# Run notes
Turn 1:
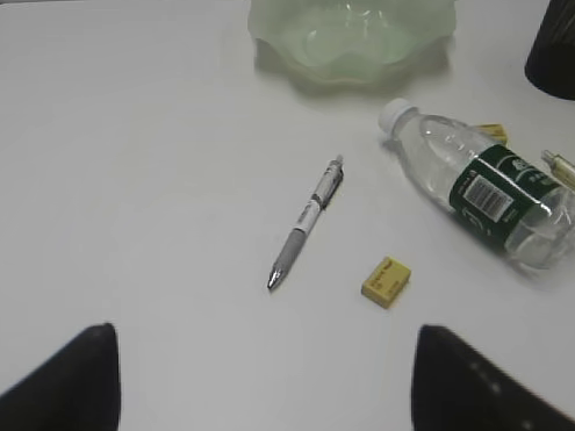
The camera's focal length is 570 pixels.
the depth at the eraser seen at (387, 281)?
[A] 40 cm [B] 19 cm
A
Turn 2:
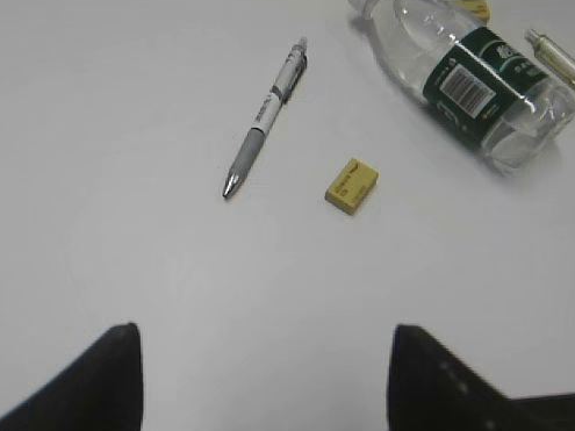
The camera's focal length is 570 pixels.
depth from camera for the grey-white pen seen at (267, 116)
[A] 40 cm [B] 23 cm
A
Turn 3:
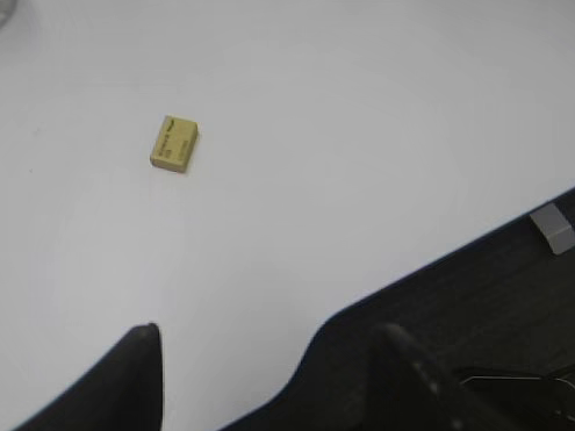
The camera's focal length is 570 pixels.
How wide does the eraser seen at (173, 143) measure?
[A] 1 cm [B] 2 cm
B
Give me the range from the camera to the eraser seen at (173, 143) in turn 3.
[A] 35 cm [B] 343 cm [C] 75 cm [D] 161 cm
A
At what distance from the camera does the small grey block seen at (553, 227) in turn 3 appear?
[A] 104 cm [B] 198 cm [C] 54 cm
A
